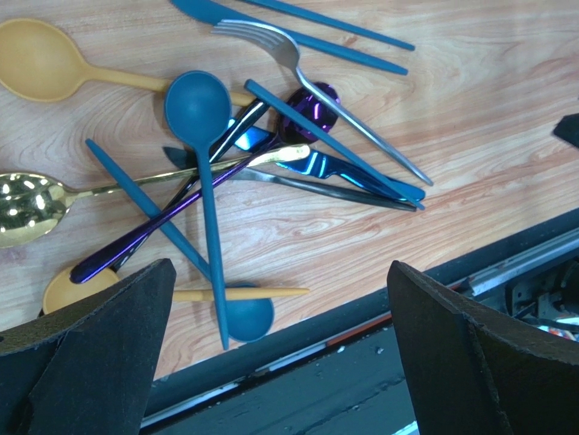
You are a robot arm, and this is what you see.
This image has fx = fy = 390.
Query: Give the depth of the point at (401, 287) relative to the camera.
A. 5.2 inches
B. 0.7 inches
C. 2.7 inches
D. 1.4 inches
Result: A
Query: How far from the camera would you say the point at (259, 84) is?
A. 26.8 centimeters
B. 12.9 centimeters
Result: A
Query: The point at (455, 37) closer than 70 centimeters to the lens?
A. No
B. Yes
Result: B
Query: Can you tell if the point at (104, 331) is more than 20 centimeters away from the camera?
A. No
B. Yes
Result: A
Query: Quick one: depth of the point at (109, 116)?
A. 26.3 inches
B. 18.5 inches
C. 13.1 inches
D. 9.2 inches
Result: D
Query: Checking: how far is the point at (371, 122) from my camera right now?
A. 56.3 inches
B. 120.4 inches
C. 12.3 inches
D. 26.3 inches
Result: C
